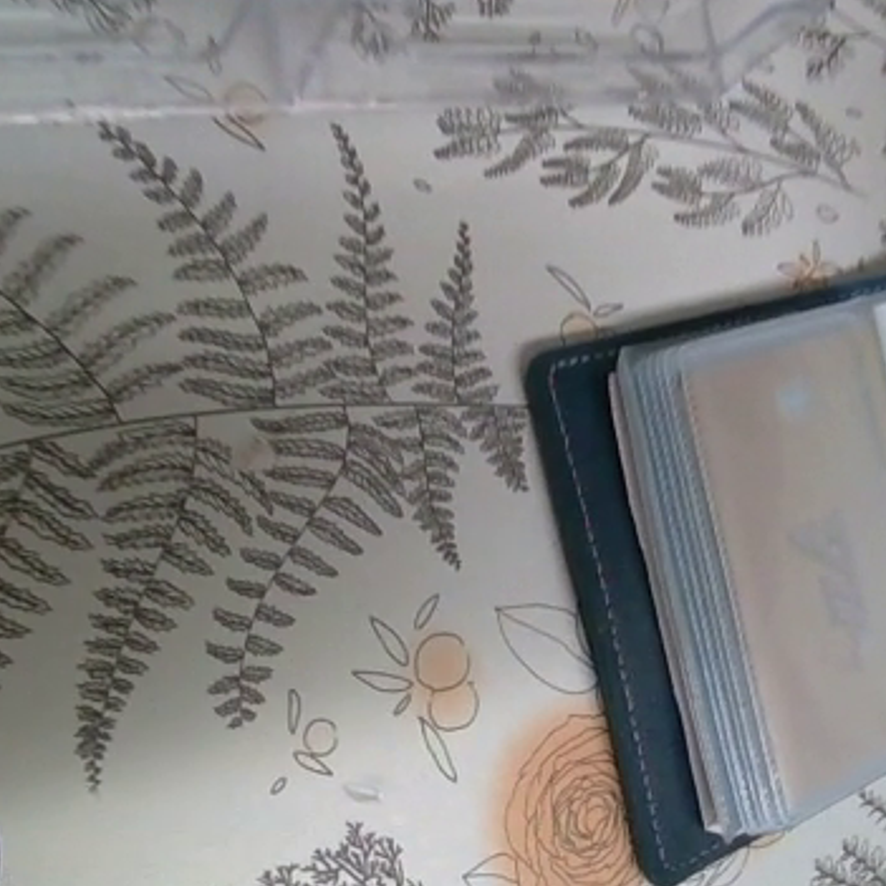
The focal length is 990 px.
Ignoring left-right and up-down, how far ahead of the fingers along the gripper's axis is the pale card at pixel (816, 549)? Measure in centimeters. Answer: 9.8 cm
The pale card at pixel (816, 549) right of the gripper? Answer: Yes
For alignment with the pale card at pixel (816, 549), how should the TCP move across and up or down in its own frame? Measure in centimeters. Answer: 7.2 cm right, then 3.1 cm down
